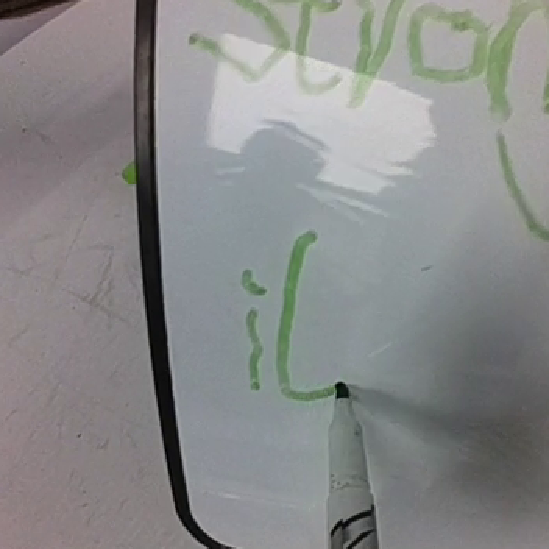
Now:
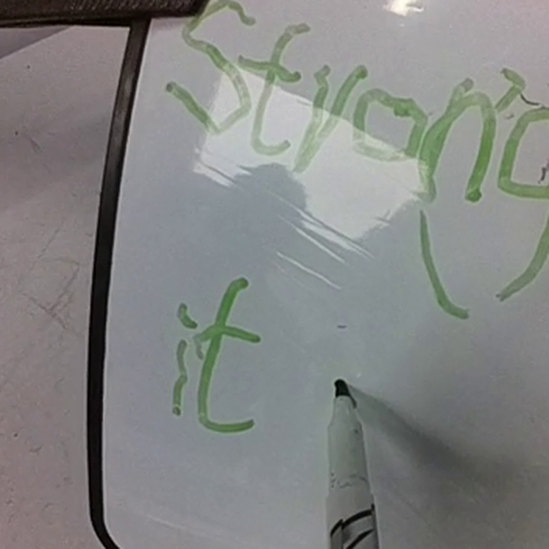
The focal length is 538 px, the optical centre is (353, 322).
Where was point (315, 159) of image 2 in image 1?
[372, 90]
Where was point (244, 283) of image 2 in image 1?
[312, 236]
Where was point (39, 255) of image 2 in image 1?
[72, 246]
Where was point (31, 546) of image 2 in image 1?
[116, 547]
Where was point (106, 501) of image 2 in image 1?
[190, 489]
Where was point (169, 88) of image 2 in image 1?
[192, 40]
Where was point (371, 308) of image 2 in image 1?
[457, 243]
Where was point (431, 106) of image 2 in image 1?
[491, 16]
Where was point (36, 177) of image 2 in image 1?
[53, 168]
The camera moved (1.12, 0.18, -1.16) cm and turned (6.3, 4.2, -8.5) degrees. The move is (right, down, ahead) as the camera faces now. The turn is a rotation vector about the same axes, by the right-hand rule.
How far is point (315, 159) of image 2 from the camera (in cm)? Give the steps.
Match in image 1: (372, 90)
Lens distortion: too large to triangulate
Depth ≈ 12.4 cm
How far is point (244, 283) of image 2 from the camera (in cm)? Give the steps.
Match in image 1: (312, 236)
Lens distortion: small
With the camera's turn undone = (312, 236) rotated by (-6.3, -4.2, 8.5) degrees = (282, 287)
Shift in x = 282 - 244 = 38 px
Pixels from centre = 282 - 353 = -71 px
Depth = (focal length * move right - pixels from centre * move ahead) / shift = (538 * 1.12 - (-71) * (-1.16)) / 38 = (602.56 - 82.36) / 38 = 520.2 / 38 = 13.7 cm
